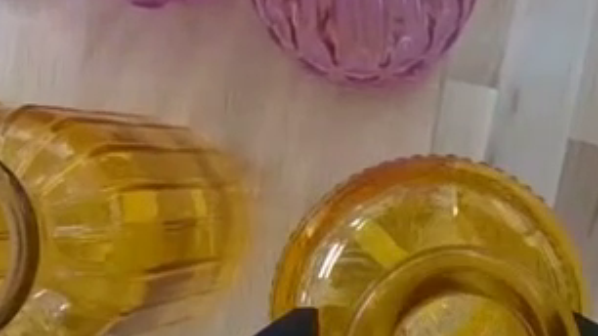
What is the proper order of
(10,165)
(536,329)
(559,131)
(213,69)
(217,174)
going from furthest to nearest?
(559,131)
(213,69)
(217,174)
(10,165)
(536,329)

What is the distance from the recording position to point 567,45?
1.130 ft

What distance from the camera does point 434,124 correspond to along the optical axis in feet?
0.686

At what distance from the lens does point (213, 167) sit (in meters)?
0.195

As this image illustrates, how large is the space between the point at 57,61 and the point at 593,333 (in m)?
0.192

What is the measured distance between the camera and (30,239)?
12.1 centimetres

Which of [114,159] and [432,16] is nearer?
[114,159]

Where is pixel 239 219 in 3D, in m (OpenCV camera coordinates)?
(-0.018, 0.017, 0.202)

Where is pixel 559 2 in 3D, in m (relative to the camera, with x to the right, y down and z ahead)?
(0.146, -0.092, 0.346)

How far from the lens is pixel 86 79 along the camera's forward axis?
0.729 ft

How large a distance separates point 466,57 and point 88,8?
0.676ft

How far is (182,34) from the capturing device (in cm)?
21.9

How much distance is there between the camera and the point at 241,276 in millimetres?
214

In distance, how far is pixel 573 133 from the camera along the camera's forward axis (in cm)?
34.1

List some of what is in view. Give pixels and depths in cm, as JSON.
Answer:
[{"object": "yellow vase", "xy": [436, 331], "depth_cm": 9.2}]

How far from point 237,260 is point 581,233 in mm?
220

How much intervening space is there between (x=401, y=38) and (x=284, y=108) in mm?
54

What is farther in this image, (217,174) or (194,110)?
(194,110)
